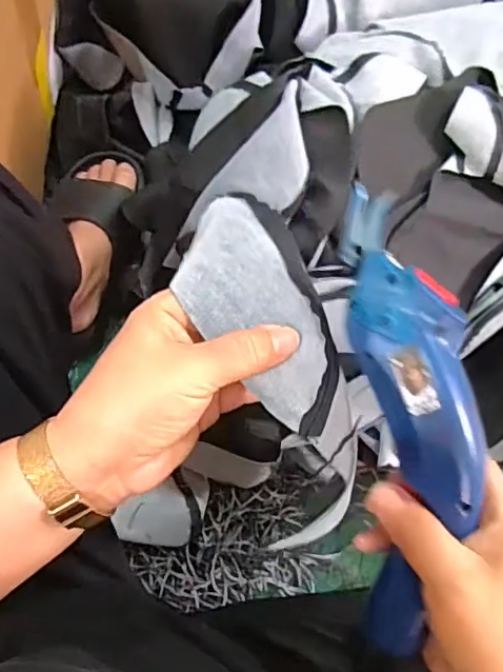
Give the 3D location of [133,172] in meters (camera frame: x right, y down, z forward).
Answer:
(-0.147, -0.199, 0.764)

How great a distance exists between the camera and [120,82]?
79.8cm

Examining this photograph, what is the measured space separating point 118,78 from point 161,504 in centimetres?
53.7

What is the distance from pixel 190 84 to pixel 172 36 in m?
0.05

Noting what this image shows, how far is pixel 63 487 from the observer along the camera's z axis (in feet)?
0.87

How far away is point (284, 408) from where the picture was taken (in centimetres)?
29.9

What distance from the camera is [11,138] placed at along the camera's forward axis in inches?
25.15

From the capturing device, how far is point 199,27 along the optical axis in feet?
2.36

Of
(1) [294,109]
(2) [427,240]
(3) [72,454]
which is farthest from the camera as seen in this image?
(2) [427,240]

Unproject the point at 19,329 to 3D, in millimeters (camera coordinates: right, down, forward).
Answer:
(-143, -3, 370)

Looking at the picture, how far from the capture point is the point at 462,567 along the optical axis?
258mm

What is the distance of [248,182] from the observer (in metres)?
0.58

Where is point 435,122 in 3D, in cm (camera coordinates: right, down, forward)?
(19.6, -22.3, 65.8)

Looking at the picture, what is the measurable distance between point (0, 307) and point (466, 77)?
59.1cm

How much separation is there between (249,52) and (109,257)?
0.945ft

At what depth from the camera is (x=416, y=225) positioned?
25.06 inches

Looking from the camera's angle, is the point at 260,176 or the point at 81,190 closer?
the point at 260,176

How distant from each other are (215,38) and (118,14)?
0.404ft

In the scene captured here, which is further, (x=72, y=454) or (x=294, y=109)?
(x=294, y=109)

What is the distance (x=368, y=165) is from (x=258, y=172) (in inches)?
4.99

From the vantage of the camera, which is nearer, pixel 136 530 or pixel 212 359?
pixel 212 359

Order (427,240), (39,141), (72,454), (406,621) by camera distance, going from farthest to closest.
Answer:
1. (39,141)
2. (427,240)
3. (406,621)
4. (72,454)

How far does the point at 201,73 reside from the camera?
743mm
